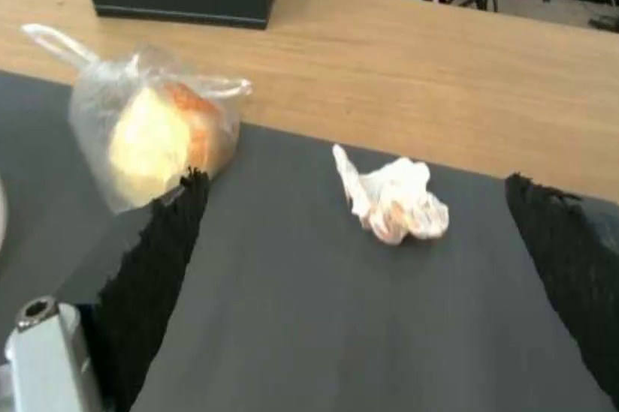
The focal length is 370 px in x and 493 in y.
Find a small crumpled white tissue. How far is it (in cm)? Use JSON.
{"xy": [393, 202], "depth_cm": 26.1}
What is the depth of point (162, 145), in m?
0.25
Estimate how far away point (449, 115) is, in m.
0.36
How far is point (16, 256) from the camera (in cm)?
23.9
